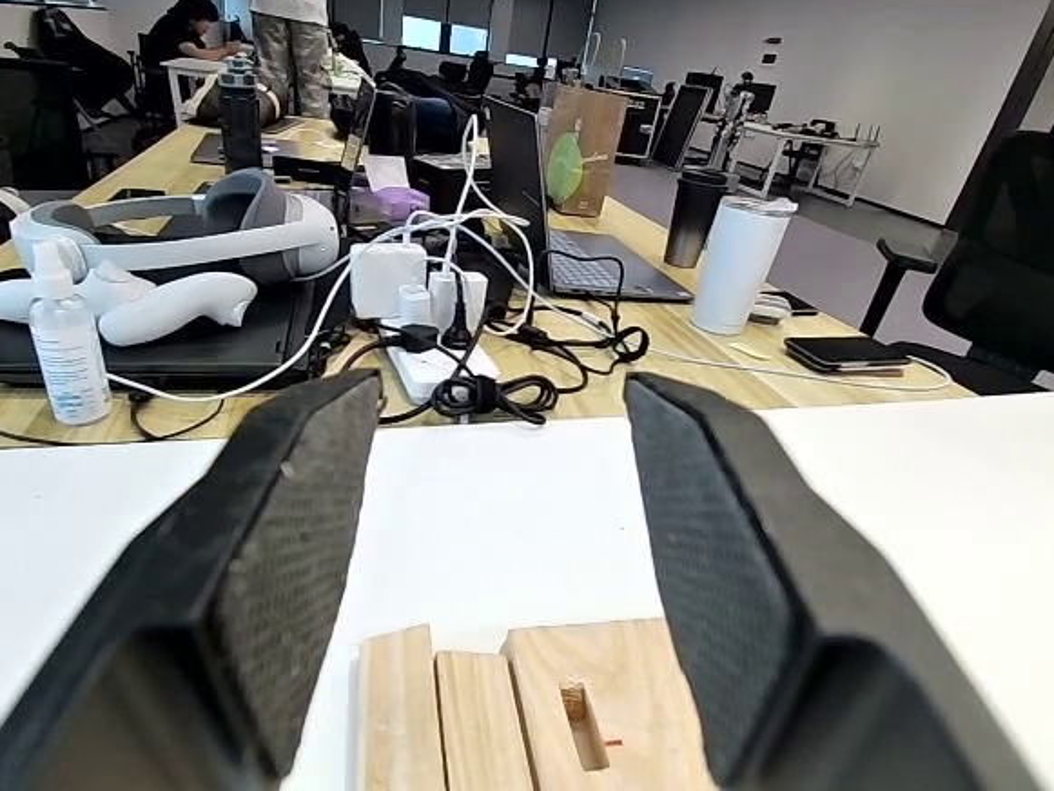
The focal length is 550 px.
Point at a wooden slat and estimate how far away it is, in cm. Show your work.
Location: (485, 753)
Endpoints: (443, 726), (517, 718)
Apparent size = √((517 − 443)² + (726 − 718)²) = 74 px
Real size ≈ 3.3 cm
Distance = focal length × real size / apparent size = 550 × 3.3 / 74 = 24.5 cm
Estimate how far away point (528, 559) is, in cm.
35.8
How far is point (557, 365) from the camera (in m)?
0.620
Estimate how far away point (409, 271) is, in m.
0.568
